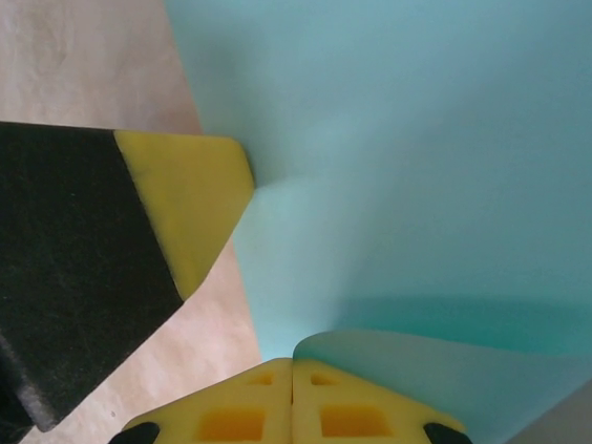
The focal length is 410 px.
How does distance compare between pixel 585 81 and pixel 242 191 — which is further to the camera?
pixel 242 191

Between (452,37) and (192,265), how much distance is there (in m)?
0.065

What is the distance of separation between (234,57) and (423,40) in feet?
0.167

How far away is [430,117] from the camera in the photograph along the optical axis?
0.078 metres

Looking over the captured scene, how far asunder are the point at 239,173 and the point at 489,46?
0.061 meters

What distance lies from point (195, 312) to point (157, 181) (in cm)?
7.4

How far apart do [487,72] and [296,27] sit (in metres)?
0.044

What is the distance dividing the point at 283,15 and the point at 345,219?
49 millimetres

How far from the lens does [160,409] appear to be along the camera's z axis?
0.224 feet

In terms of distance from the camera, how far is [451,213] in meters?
0.079

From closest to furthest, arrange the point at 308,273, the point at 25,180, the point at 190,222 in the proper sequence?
the point at 25,180 → the point at 190,222 → the point at 308,273

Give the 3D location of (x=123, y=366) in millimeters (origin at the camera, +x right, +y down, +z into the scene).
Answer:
(-80, 67, 190)

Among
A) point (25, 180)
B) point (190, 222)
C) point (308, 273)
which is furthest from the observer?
point (308, 273)

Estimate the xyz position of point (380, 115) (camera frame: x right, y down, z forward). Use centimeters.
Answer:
(1.7, -2.2, 8.4)

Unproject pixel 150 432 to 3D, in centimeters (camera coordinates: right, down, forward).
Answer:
(-2.2, 3.2, 6.1)

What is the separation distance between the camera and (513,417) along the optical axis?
0.078 meters

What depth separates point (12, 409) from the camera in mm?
70

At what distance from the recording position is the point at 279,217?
10.8cm

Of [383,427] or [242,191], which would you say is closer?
[383,427]

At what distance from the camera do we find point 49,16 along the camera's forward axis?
16.7 centimetres

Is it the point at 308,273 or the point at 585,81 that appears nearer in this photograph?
the point at 585,81

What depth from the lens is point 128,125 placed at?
0.145 meters

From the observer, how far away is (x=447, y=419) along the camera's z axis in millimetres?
66
